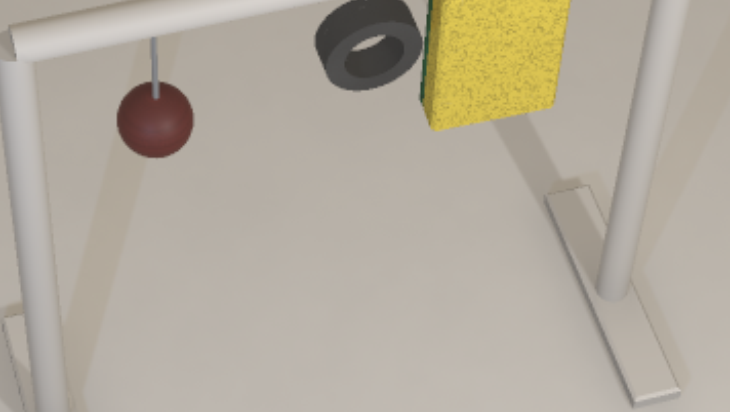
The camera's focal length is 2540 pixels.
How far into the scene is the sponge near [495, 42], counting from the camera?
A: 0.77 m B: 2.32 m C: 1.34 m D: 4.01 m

C

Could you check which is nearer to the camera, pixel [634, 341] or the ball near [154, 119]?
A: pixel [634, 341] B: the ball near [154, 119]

B

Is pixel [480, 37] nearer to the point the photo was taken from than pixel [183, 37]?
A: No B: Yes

B

